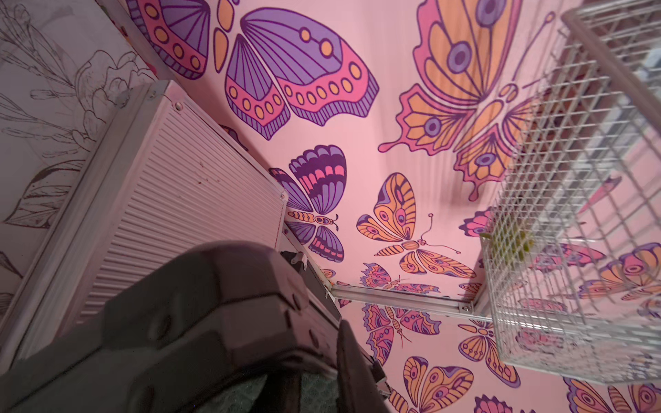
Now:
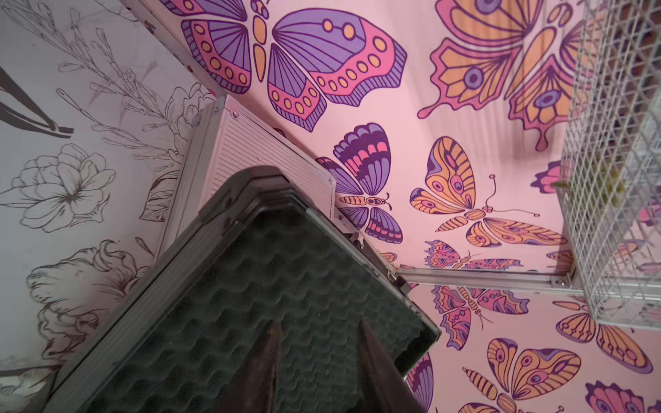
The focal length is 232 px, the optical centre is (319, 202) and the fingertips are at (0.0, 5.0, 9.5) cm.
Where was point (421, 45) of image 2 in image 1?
[393, 84]
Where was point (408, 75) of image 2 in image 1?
[376, 109]
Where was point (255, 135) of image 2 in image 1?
[201, 134]
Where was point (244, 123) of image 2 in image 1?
[188, 118]
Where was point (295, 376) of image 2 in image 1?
out of view
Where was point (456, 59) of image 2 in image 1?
[422, 105]
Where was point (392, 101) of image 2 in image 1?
[357, 129]
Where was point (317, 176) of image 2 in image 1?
[269, 190]
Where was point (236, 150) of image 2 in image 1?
[172, 150]
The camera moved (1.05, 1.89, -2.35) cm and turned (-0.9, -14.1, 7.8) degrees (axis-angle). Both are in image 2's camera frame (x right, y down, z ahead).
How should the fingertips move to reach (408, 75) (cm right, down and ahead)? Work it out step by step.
In image 1: (376, 109)
Lens distortion: small
Without the rotation = (376, 109) rotated by (0.9, 14.1, -7.8) degrees = (427, 84)
Disparity in x = 427 − 408 = 19 px
Pixels from centre = 427 − 319 = 108 px
Depth = (focal length × move right − pixels from centre × move ahead) / disparity = (232 × 1.05 − 108 × (-2.35)) / 19 = (243.6 − (-253.8)) / 19 = 497.4 / 19 = 26.2 cm
Right of the camera ≈ 10.0 cm
Down from the camera ≈ -13.4 cm
From the fingertips = (right, down, depth) − fingertips = (10.0, -13.4, 26.2) − (0.0, 5.0, 9.5) = (10.0, -18.4, 16.7) cm
Would closing now pinch that exact spot? no
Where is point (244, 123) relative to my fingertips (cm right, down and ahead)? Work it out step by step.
In image 1: (188, 118)
Lens distortion: small, but non-square pixels can throw off triangulation
Depth by eye ≈ 24.0 cm
Right of the camera ≈ -7.8 cm
Down from the camera ≈ -7.7 cm
From the fingertips = (right, down, depth) − fingertips = (-7.8, -7.7, 24.0) − (0.0, 5.0, 9.5) = (-7.8, -12.7, 14.5) cm
Would closing now pinch that exact spot? no
